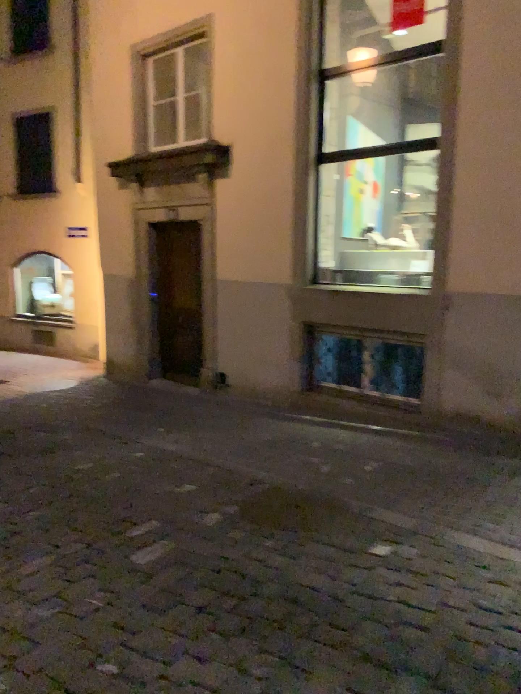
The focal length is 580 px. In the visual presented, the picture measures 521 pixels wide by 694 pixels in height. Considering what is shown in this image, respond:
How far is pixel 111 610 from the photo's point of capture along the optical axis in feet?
8.30

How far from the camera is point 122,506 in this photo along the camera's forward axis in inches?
148

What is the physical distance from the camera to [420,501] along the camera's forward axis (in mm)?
3756

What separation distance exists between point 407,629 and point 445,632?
0.49ft

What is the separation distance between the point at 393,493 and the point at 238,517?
3.59 ft

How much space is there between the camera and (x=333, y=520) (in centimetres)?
350

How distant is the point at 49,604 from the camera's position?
8.47ft

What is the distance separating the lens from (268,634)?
2.32 metres

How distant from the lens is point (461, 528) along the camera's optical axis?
335 cm

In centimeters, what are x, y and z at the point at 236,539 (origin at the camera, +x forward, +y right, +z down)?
(326, -13, 113)

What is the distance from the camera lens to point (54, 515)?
364cm

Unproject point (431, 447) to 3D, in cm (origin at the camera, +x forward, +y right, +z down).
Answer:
(486, 145, 91)

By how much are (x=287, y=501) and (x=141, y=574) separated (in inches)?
49.5

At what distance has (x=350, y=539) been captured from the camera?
3230mm

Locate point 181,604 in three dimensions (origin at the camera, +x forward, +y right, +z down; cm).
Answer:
(257, -35, 118)
